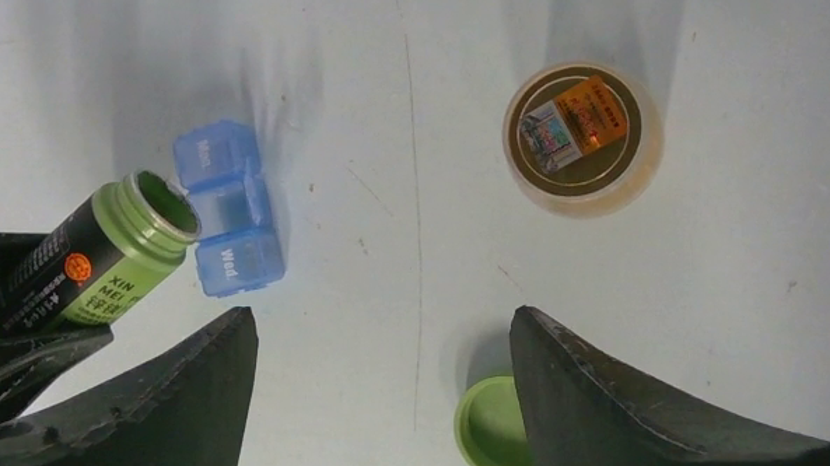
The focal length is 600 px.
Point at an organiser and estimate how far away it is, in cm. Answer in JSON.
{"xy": [231, 210], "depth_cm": 31.2}
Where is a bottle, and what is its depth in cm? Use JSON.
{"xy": [88, 270], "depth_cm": 25.7}
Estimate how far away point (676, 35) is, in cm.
23.8
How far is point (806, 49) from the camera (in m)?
0.222
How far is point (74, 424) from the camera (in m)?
0.078
